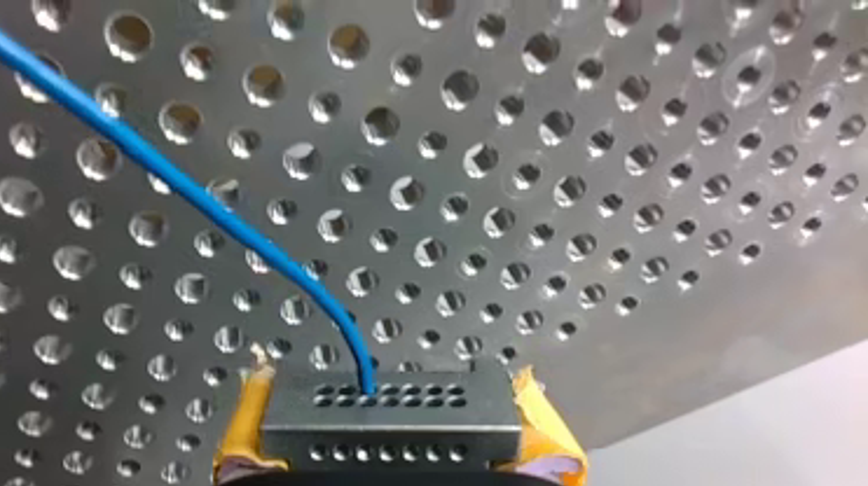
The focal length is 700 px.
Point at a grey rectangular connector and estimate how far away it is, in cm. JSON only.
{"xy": [436, 424], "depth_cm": 11.0}
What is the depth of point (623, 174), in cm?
19.0
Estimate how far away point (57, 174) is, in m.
0.16
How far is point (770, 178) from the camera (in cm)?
20.1
